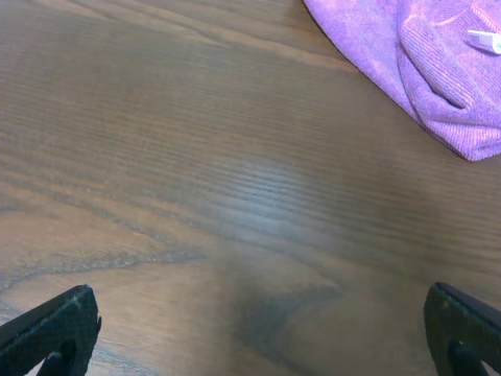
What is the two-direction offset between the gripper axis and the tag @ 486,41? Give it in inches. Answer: Right by 7.1 in and up by 2.6 in
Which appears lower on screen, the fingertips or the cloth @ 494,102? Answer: The fingertips
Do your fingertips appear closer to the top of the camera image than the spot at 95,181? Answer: No
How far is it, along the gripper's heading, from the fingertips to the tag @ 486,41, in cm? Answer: About 21.8 cm
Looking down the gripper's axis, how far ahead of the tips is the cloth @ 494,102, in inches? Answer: About 6.9 in
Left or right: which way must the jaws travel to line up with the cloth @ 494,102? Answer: Right
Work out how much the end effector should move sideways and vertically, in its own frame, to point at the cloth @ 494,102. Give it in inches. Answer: Right by 6.7 in and up by 1.0 in
